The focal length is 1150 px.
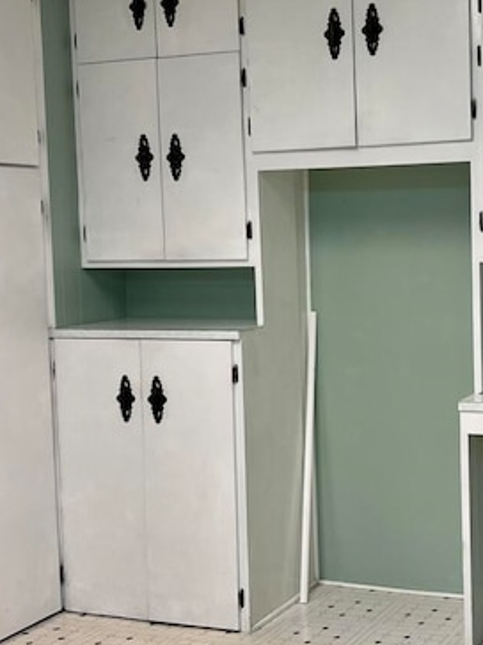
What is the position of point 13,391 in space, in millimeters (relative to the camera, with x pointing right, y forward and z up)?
(-852, 4428, -260)

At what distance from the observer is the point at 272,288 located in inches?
178

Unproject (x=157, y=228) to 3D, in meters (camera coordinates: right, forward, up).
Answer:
(-0.33, 4.64, 0.38)

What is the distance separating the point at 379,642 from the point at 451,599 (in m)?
0.53

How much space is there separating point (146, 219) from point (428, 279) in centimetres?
116

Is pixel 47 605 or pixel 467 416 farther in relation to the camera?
pixel 47 605

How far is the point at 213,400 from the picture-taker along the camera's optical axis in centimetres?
433

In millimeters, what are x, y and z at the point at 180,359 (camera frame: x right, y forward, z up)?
(-227, 4385, -141)

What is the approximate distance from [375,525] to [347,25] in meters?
2.01

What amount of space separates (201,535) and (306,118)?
1624mm

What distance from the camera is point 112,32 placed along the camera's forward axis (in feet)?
15.3

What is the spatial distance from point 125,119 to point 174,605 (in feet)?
6.30

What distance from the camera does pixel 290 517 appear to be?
4663 millimetres

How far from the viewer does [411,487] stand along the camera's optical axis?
183 inches

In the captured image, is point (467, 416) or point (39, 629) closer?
point (467, 416)

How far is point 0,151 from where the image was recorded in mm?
4368

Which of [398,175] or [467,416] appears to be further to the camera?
[398,175]

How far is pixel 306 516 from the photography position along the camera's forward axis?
469cm

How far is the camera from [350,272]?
15.4 feet

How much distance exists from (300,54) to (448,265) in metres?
1.00

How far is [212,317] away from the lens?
4.88 metres
